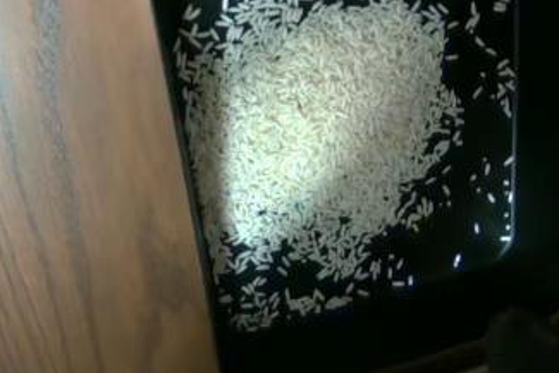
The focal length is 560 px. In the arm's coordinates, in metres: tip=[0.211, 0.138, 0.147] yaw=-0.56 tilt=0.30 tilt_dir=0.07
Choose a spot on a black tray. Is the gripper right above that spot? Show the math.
Black tray: pixel (298, 356)
Going straight down, the gripper lands at: (131, 121)
Gap right in the image ≈ 0.079 m
Gap up in the image ≈ -0.124 m
Image right, in the arm's axes = (cos(yaw), sin(yaw)) = (cos(-0.56), sin(-0.56)) = (0.847, -0.531)
Image up, in the arm's axes = (-sin(yaw), cos(yaw)) = (0.531, 0.847)
Move = gap right * image right + gap up * image up = 0.079 * (0.847, -0.531) + (-0.124) * (0.531, 0.847) = (0.001, -0.147) m
Goal = tip + move = (0.211, 0.138) + (0.001, -0.147) = (0.212, -0.009) m
Distance to move = sqrt(0.001^2 + (-0.147)^2) = 0.147 m
Lined up (within 0.02 m)? 0.147 >= 0.02, so no
